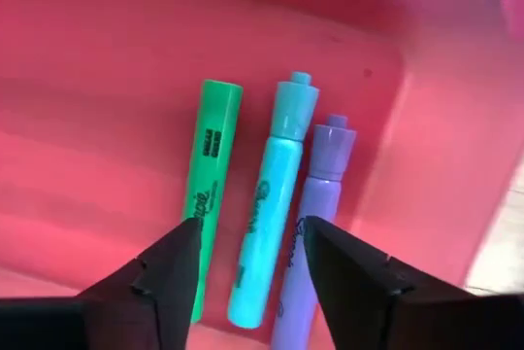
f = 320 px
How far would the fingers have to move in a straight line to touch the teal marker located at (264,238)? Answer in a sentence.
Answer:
Distance from the claw tips to the teal marker located at (264,238) is estimated at 3.6 cm.
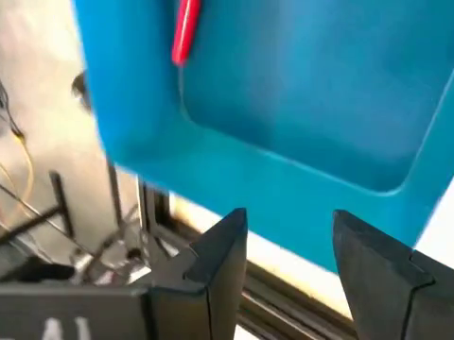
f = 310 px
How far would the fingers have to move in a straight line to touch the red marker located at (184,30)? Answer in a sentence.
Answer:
Distance from the claw tips to the red marker located at (184,30) is estimated at 15.4 cm.
